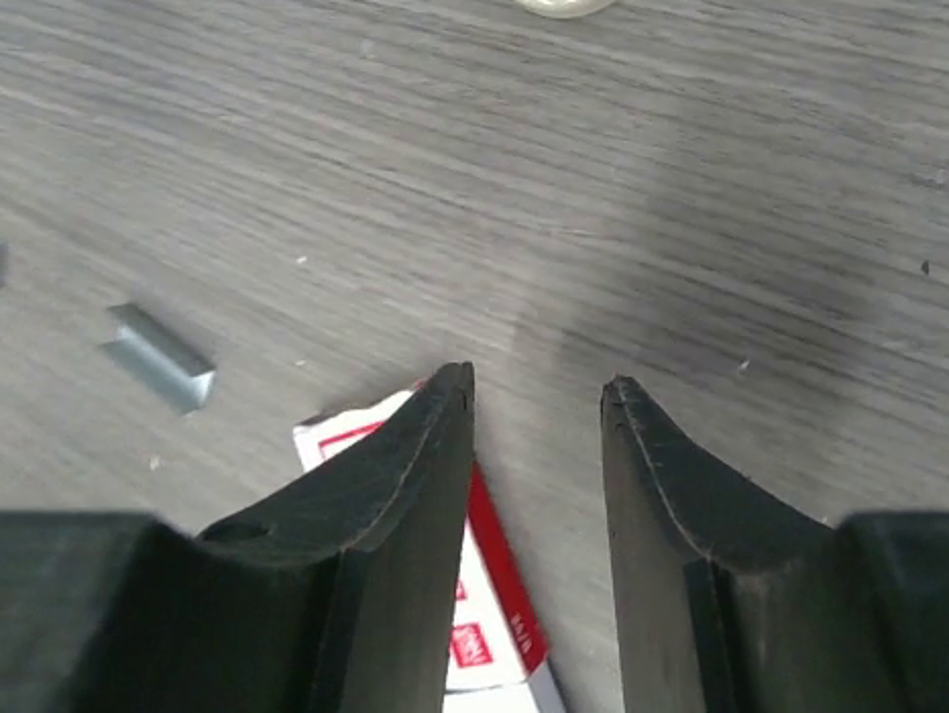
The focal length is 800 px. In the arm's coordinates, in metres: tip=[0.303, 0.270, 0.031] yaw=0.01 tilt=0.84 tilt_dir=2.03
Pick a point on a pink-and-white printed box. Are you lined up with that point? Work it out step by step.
Pink-and-white printed box: pixel (485, 622)
Going straight down, the gripper lands at: (571, 372)
Error right in the image ≈ -0.016 m
Error up in the image ≈ -0.055 m
Image right, in the arm's axes = (cos(yaw), sin(yaw)) = (cos(0.01), sin(0.01)) = (1.000, 0.010)
Image up, in the arm's axes = (-sin(yaw), cos(yaw)) = (-0.010, 1.000)
Move = error right × image right + error up × image up = -0.016 × (1.000, 0.010) + (-0.055) × (-0.010, 1.000) = (-0.015, -0.055) m
New position = tip + move = (0.303, 0.270) + (-0.015, -0.055) = (0.288, 0.215) m
Distance to move = √((-0.015)² + (-0.055)²) = 0.057 m
Lined up (within 0.02 m)? 0.057 ≥ 0.02, so no
